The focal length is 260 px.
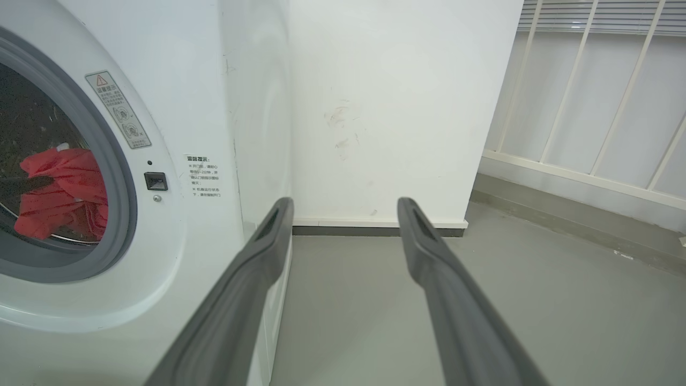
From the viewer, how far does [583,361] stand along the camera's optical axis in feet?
2.016

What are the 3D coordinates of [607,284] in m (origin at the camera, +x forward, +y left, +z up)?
(0.861, -0.910, -0.327)

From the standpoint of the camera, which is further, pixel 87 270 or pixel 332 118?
pixel 332 118

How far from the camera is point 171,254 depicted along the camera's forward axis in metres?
0.345

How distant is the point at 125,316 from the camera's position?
0.378 meters

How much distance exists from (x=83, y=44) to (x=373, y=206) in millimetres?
878

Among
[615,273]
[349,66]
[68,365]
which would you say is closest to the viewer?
[68,365]

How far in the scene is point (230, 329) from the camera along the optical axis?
0.061m

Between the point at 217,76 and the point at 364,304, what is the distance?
0.701 m

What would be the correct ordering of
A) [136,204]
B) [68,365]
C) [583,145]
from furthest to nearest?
[583,145] → [68,365] → [136,204]

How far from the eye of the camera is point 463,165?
3.178 feet

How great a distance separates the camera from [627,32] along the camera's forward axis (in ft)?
3.378

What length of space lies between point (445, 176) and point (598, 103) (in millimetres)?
901

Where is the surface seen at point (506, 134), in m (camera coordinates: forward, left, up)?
(1.421, -0.893, 0.299)

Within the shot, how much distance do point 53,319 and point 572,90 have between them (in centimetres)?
188.1

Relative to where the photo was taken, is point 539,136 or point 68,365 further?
point 539,136

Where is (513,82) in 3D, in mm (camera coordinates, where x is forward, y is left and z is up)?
(1339, -880, 550)

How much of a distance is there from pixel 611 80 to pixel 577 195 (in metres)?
0.569

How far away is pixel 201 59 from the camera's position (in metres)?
0.237

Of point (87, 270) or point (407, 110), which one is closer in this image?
point (87, 270)

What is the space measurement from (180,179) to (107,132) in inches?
3.72

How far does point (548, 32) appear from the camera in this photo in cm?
120.4

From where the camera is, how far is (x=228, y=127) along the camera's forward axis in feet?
0.871
